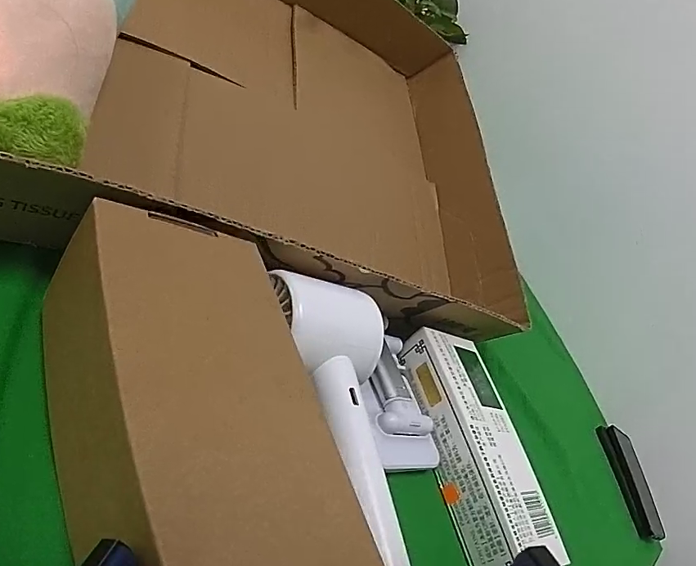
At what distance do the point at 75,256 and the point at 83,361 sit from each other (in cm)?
4.5

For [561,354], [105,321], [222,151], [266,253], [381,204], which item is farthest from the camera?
[561,354]

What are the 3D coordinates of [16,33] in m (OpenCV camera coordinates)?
(-0.117, -0.103, 0.142)

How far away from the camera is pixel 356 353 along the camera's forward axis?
0.241 meters

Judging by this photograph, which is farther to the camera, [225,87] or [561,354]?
[561,354]

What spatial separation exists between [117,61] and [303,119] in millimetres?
155

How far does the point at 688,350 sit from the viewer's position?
0.608 m

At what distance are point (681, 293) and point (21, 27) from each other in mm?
788

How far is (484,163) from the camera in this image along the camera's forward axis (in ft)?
1.512

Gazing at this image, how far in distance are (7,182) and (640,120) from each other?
0.884m

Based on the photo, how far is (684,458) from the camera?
0.570 m

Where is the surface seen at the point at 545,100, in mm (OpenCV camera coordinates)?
(375, -371, 886)

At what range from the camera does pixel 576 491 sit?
428 mm

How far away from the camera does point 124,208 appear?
0.175m

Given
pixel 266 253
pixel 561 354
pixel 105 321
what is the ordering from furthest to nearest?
pixel 561 354 → pixel 266 253 → pixel 105 321

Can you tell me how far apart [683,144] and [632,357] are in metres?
0.363

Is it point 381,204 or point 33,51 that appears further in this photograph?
point 381,204

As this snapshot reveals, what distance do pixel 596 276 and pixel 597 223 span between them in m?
0.090

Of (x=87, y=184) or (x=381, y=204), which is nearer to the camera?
(x=87, y=184)

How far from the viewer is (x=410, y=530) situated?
250 mm

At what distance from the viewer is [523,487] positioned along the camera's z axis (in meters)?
0.285

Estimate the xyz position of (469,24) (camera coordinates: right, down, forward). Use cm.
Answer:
(28.5, -63.0, 107.2)

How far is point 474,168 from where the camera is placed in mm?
467
